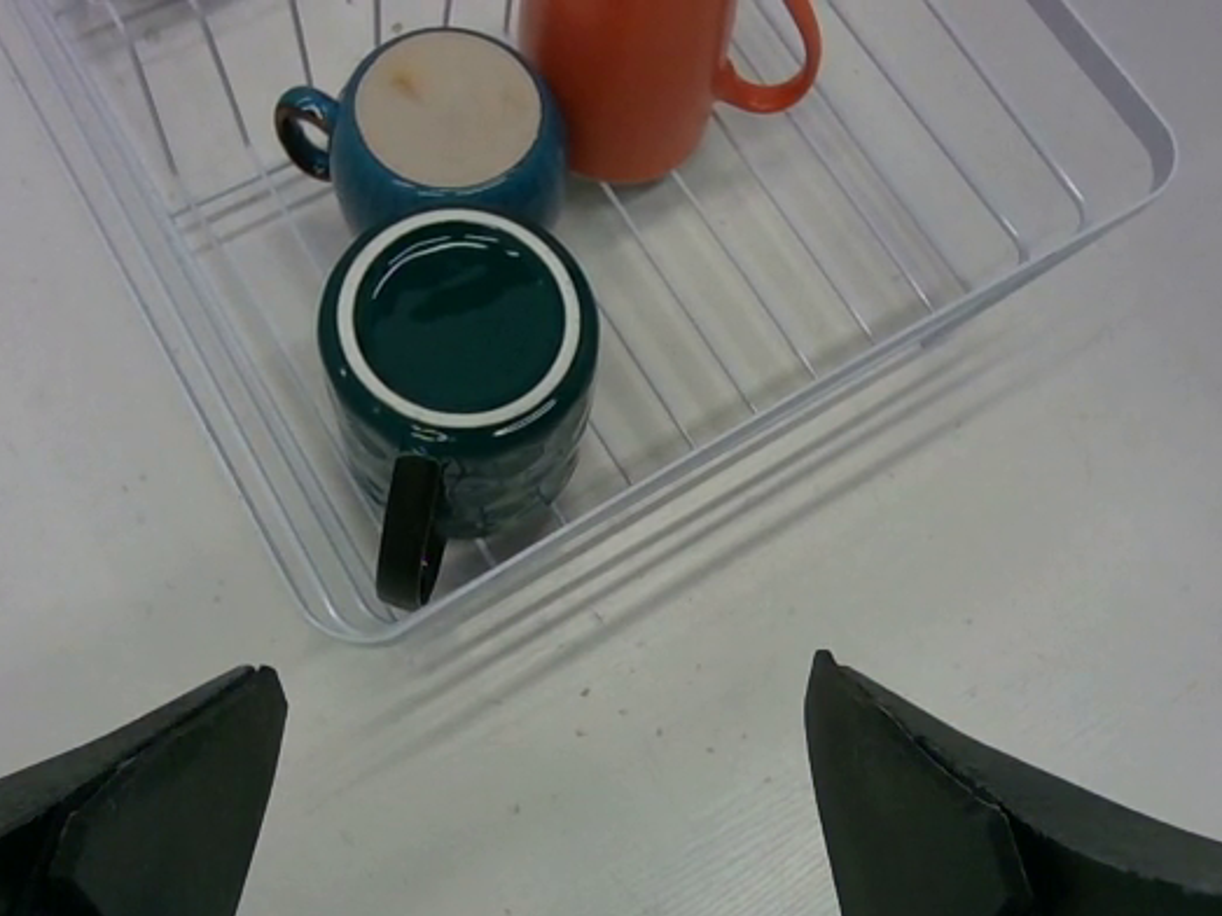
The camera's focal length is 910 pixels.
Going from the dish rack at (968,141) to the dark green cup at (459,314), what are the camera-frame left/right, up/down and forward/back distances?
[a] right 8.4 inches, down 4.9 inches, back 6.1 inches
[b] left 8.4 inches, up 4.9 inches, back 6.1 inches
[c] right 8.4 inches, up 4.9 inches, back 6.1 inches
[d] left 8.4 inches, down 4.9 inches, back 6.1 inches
d
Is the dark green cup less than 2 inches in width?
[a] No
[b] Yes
a
